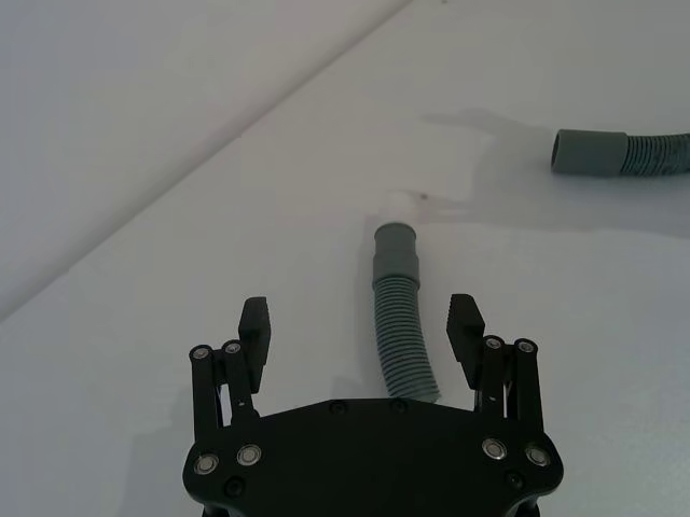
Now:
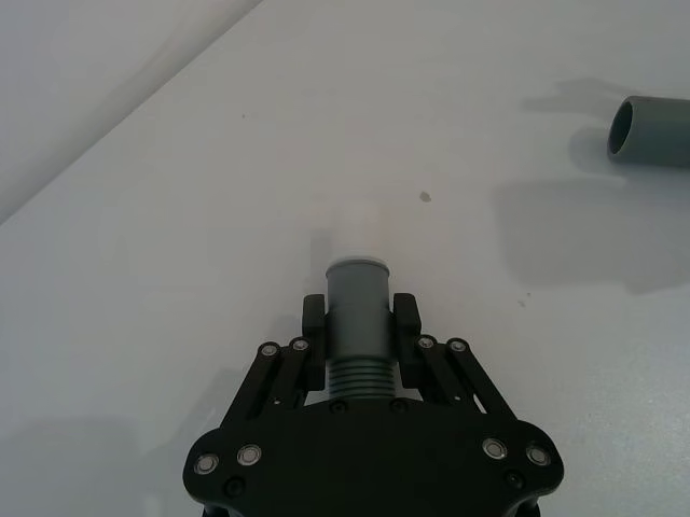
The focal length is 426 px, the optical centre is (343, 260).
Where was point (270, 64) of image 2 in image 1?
[324, 121]
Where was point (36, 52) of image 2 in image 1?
[180, 113]
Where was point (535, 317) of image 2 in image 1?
[495, 270]
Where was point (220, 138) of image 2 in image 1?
[292, 164]
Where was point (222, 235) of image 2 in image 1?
[293, 219]
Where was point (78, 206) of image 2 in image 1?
[202, 202]
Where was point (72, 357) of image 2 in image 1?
[202, 281]
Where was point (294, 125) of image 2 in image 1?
[340, 157]
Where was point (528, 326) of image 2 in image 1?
[491, 275]
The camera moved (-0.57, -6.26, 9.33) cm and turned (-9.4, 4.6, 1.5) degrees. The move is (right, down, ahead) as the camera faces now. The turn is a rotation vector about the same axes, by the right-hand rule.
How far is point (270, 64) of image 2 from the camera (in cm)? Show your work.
Same point in image 1: (324, 121)
Lens distortion: small
With the camera's turn undone = (324, 121) rotated by (9.4, -4.6, -1.5) degrees = (282, 38)
Parallax in y = 38 - 64 = -26 px
Pixels from centre = 38 - 260 = -222 px
Depth = (focal length × move down - pixels from centre × move ahead) / parallax = (426 × (-6.26) - (-222) × 9.33) / (-26) = (-2666.76 - (-2071.26)) / (-26) = -595.5 / (-26) = 22.9 cm
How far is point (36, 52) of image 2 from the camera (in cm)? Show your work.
Same point in image 1: (180, 113)
Lens distortion: small
With the camera's turn undone = (180, 113) rotated by (9.4, -4.6, -1.5) degrees = (120, 27)
Parallax in x = 120 - 36 = 84 px
Pixels from centre = 120 - 343 = -223 px
Depth = (focal length × move right - pixels from centre × move ahead) / parallax = (426 × (-0.57) - (-223) × 9.33) / 84 = (-242.82 - (-2080.59)) / 84 = 1837.77 / 84 = 21.9 cm
